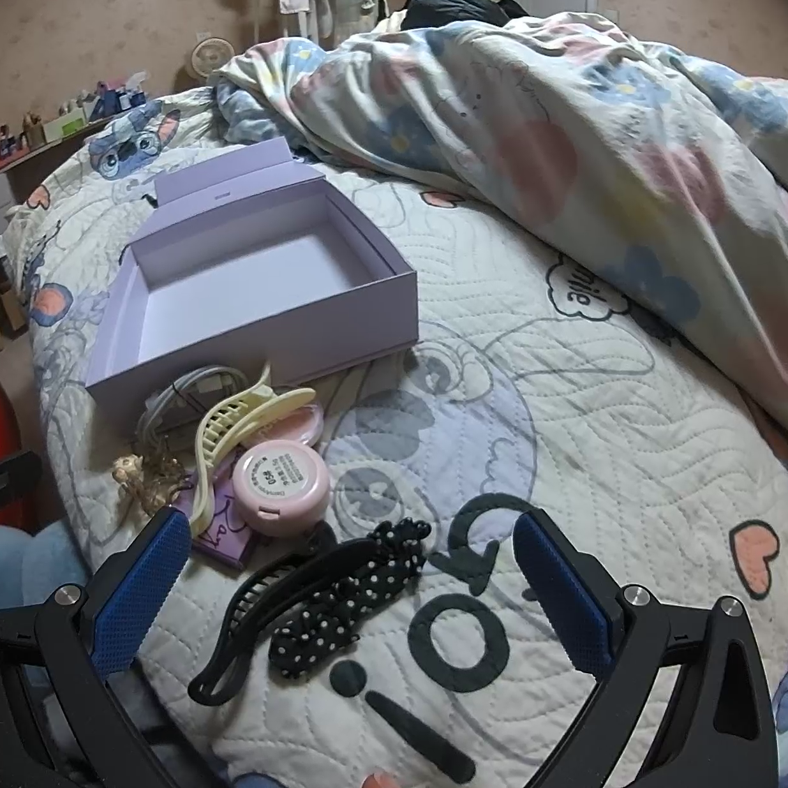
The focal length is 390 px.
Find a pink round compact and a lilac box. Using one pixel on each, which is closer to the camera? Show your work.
Pink round compact: at (281, 482), depth ≈ 18.5 cm
Lilac box: at (256, 263), depth ≈ 36.8 cm
Comparison: 18.5 < 36.8
Closer to the camera: pink round compact
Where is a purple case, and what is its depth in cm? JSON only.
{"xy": [227, 539], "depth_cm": 18.3}
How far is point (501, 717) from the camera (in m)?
0.125
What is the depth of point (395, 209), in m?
0.411
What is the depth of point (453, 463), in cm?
22.4
